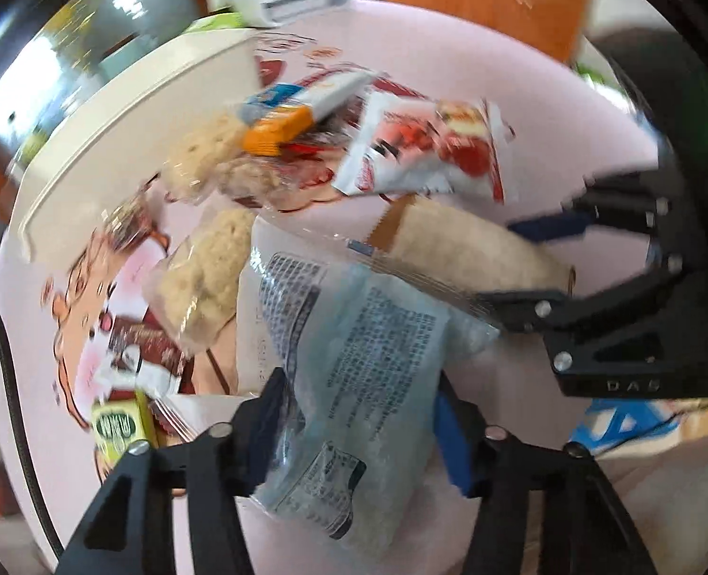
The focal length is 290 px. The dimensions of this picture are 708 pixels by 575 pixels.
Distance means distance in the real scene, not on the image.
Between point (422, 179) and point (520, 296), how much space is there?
99 millimetres

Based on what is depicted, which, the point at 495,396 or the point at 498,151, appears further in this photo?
the point at 498,151

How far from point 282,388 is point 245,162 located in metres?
0.157

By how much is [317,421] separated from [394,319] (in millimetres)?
51

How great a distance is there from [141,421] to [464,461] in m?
0.172

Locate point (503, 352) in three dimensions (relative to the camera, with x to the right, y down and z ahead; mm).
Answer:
(87, 37, 151)

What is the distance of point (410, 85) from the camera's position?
26.2cm

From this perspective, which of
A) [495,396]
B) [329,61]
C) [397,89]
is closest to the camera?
[495,396]

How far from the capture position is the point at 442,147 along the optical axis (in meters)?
0.156

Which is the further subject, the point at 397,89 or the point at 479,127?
the point at 397,89

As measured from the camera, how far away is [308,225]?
0.190 m

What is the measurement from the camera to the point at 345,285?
11.9 cm

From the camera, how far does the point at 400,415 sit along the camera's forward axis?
4.20 inches

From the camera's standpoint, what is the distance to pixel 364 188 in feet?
0.609

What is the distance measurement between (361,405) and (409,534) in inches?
3.64

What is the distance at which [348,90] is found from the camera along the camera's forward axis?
0.642ft

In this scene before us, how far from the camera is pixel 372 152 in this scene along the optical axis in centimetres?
17.4

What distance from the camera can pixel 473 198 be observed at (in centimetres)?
19.4

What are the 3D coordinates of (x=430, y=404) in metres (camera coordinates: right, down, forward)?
(0.031, 0.046, 0.107)

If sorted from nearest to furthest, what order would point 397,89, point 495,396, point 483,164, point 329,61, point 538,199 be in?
point 495,396, point 483,164, point 538,199, point 397,89, point 329,61

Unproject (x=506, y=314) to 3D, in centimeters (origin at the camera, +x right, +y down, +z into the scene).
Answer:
(6.8, 1.1, 11.8)

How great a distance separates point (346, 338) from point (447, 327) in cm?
4.2

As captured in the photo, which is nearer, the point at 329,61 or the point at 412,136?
the point at 412,136
